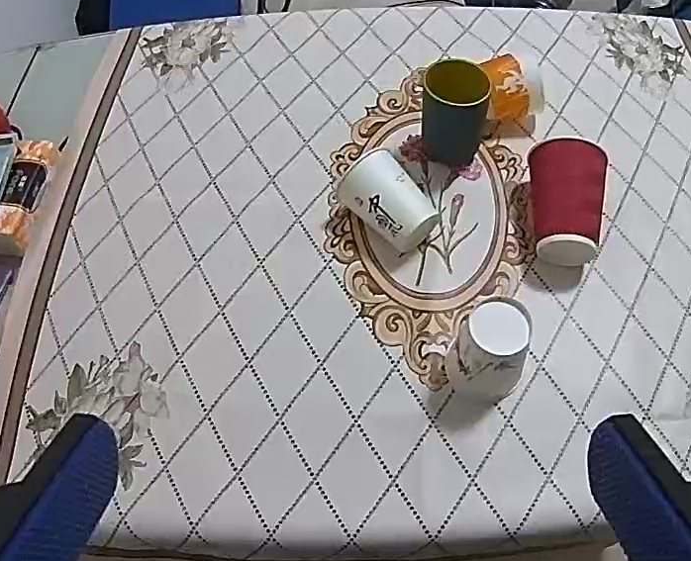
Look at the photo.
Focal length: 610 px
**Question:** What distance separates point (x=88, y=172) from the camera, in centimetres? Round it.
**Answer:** 68 cm

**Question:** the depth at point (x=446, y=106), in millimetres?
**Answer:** 570 mm

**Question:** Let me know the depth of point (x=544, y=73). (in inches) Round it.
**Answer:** 29 in

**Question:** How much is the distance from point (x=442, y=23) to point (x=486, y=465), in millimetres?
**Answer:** 588 mm

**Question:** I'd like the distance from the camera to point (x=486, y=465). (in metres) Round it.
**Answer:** 0.50 m

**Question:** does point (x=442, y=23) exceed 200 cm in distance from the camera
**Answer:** no

